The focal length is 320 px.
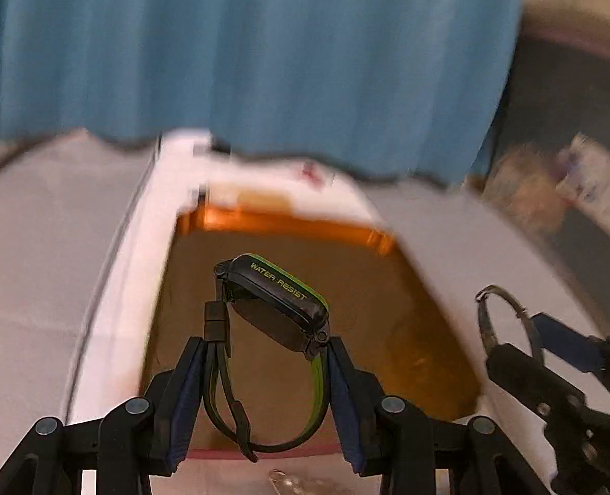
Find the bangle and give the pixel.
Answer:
(505,309)

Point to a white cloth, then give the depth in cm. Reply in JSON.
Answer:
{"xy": [123, 284], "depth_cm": 23.6}

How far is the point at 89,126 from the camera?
421 millimetres

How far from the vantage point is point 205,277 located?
0.879 ft

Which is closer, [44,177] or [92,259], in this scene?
[92,259]

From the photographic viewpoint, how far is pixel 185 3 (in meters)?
0.350

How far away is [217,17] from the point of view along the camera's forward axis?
383 mm

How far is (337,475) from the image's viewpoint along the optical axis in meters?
0.155

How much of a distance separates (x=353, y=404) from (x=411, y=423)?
0.017 meters

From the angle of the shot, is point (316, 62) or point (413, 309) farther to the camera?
point (316, 62)

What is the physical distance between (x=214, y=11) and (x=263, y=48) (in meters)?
0.120

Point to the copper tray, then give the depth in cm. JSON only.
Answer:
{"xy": [283, 224], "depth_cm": 35.9}

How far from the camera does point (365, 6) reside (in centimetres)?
36.3

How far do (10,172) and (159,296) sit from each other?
0.399 meters

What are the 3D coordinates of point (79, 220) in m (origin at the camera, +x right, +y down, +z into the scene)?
(-0.246, -0.034, 0.286)

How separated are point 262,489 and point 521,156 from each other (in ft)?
2.300

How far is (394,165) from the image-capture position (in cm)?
50.4

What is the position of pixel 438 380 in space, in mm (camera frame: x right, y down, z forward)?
(112, 106, 228)

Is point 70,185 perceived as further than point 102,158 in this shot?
No

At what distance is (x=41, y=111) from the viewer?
1.181 ft
